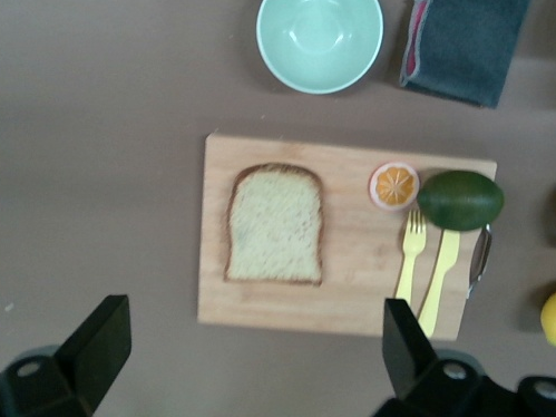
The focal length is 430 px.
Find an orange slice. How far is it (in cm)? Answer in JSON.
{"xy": [393, 185], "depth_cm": 49.0}
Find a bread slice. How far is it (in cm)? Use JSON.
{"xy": [275, 213], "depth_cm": 50.0}
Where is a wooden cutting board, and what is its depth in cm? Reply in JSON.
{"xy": [361, 250], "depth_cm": 51.6}
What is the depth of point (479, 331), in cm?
55.9
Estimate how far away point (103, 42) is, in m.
0.465
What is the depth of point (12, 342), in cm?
55.4
